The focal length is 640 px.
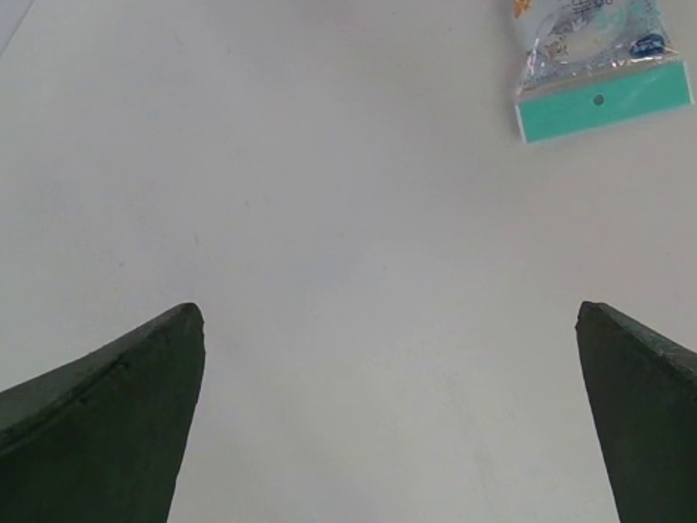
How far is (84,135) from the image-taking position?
478mm

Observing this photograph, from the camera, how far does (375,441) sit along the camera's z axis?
1.176 feet

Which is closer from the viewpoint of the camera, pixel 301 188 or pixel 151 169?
pixel 301 188

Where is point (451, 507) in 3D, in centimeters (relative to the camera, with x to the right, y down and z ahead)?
(5.5, 13.0, 33.6)

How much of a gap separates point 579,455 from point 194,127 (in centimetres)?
30.5

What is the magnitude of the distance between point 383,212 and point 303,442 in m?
0.145

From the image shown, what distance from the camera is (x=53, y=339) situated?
496mm

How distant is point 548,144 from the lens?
1.010 feet

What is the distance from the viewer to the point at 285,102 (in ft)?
1.274

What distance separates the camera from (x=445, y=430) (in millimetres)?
337

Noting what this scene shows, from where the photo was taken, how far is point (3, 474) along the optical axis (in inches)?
3.07

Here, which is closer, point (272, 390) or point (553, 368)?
point (553, 368)

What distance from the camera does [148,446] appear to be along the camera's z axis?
0.120 m

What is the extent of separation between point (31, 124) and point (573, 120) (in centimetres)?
41.1

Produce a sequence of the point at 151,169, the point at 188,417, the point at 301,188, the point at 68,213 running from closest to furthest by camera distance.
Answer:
the point at 188,417
the point at 301,188
the point at 151,169
the point at 68,213

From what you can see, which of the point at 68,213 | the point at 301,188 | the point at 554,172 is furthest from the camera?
the point at 68,213

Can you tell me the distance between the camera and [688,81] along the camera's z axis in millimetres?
273

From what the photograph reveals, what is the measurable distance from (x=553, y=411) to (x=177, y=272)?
25.5cm

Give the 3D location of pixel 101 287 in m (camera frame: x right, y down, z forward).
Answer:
(-0.176, 0.018, 0.470)

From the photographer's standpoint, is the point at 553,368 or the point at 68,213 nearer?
the point at 553,368

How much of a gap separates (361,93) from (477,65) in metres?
0.070

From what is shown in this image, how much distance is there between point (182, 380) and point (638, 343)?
9.1 centimetres

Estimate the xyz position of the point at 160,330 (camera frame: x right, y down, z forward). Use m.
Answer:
(-0.036, 0.013, 0.128)
